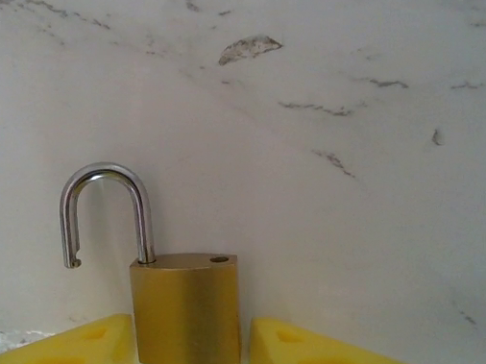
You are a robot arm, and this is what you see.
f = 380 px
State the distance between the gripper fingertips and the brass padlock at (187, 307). 1.3cm
